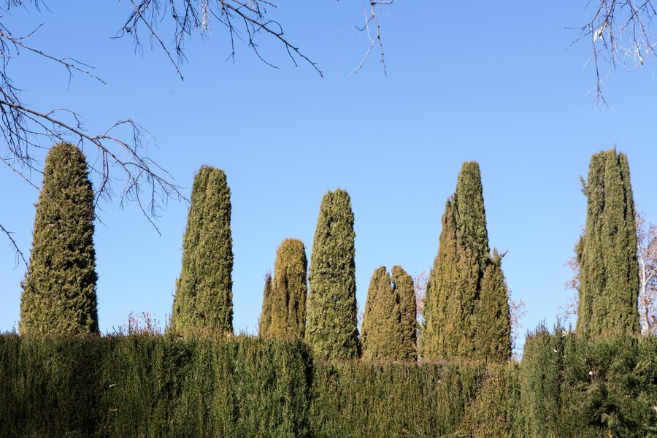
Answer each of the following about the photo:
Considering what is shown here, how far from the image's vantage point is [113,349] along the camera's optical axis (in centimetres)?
905

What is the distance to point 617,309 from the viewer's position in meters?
17.6

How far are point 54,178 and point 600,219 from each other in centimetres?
1449

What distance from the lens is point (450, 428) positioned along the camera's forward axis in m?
11.5

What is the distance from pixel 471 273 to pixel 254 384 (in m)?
8.74

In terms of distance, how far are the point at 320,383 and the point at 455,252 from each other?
7034 millimetres

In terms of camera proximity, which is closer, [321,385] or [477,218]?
[321,385]

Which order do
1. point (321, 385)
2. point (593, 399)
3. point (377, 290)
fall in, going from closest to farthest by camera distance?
point (593, 399) < point (321, 385) < point (377, 290)

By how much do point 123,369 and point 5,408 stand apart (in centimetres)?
161

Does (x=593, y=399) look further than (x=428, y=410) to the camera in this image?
No

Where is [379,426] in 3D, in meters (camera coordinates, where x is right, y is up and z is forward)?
(0.91, -3.67, 11.30)

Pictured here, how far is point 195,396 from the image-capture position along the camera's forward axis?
9.17m

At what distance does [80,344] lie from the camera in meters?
8.91

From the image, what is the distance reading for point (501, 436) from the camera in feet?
37.8

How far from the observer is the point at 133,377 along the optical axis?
8.94m

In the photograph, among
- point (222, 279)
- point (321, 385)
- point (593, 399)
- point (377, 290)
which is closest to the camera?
point (593, 399)

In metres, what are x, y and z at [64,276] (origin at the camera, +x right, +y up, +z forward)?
(-5.07, -1.10, 12.30)

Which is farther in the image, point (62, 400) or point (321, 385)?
point (321, 385)

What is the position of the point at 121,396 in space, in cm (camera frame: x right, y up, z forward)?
(-287, -245, 887)

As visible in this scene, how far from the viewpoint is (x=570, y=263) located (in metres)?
27.7

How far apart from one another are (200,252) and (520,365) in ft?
26.7

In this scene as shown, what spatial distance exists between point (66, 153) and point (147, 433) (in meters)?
6.30

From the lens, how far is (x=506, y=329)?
639 inches
